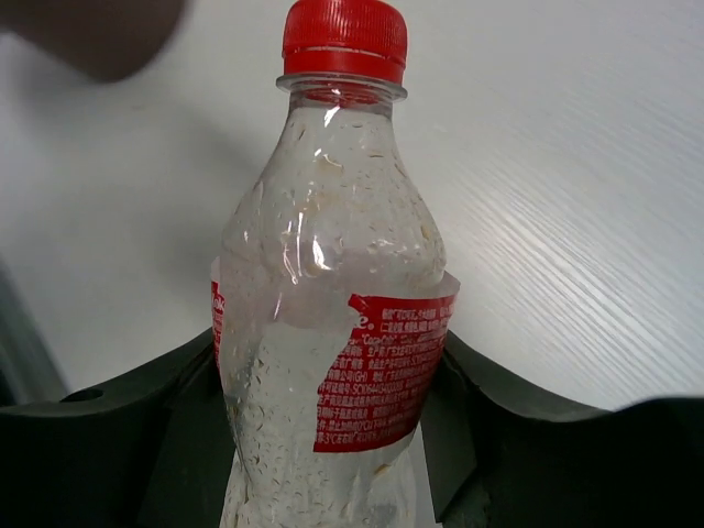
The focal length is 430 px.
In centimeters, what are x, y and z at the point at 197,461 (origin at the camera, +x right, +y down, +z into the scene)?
(-3.2, 4.0, 9.0)

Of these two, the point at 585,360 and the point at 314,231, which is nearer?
the point at 314,231

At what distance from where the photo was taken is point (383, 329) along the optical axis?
87mm

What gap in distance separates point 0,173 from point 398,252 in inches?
20.49

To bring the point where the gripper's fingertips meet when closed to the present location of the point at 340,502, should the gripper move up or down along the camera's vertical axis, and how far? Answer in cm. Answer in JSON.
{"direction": "down", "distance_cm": 3.7}

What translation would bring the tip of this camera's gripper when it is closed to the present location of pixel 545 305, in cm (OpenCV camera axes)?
(11.5, 0.3, 9.4)

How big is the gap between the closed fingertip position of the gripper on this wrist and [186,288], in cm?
22.0

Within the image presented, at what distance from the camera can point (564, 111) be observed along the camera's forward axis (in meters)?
0.26

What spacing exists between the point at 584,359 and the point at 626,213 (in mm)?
83

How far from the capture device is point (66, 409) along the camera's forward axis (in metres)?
0.06

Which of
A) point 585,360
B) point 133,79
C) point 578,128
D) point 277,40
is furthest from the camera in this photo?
point 133,79

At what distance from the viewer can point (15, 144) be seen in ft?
1.44

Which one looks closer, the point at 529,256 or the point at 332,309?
the point at 332,309

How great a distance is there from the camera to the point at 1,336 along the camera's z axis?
396mm

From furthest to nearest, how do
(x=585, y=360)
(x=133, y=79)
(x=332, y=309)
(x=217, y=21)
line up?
(x=133, y=79)
(x=217, y=21)
(x=585, y=360)
(x=332, y=309)

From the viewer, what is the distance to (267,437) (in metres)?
0.09

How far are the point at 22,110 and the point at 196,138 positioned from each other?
24.0 cm

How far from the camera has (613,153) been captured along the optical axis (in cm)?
24.3

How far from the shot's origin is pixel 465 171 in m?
0.27

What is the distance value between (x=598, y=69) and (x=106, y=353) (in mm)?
408

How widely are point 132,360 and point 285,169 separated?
306 mm

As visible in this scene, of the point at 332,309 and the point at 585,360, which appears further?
the point at 585,360

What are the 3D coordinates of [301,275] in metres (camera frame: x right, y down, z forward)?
(-0.010, 0.001, 0.085)

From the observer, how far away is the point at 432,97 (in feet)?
0.94

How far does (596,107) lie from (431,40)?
11.7cm

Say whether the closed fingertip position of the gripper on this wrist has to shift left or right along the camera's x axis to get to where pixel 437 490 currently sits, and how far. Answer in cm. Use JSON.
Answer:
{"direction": "right", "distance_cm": 2.7}

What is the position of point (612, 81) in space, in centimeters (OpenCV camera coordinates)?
(15.2, -11.0, 24.9)
